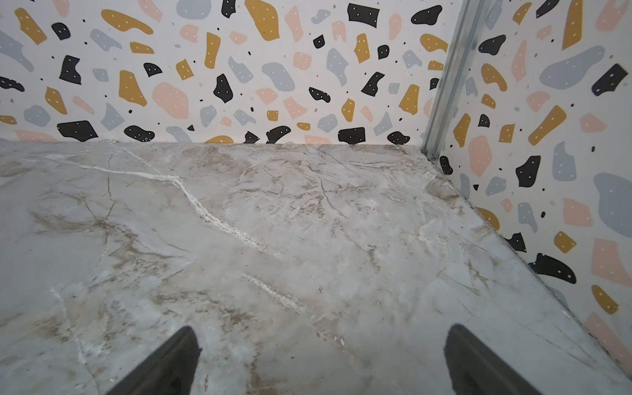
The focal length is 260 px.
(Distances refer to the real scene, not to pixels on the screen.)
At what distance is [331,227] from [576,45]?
341 millimetres

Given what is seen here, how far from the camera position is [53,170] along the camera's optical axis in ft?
1.20

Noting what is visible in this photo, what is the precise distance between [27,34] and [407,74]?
601mm

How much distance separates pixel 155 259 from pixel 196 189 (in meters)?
0.12

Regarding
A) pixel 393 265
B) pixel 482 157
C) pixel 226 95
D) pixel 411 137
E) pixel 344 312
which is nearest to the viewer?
pixel 344 312

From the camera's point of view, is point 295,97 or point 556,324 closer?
point 556,324

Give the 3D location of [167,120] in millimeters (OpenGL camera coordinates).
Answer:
(-270, 132, -471)

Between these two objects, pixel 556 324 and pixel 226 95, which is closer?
pixel 556 324

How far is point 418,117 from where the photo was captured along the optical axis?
1.675 ft

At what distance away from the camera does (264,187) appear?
0.36 metres

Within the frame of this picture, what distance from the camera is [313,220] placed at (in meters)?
0.31

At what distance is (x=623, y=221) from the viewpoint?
0.24 m

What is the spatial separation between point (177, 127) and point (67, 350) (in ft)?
1.23

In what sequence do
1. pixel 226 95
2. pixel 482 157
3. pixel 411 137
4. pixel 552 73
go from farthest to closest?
pixel 411 137 > pixel 226 95 > pixel 482 157 > pixel 552 73

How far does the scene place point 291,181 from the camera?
379 millimetres

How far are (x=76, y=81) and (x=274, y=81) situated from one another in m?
0.32

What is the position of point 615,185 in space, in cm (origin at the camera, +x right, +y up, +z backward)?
(30.0, 1.1, -25.0)

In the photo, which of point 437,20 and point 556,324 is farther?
point 437,20

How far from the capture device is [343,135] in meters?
0.52

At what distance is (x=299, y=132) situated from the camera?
1.660ft

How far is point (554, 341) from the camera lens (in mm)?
211

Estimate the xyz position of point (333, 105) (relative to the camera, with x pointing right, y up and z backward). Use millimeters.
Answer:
(33, 165, -483)

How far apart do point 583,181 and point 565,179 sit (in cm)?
1.8
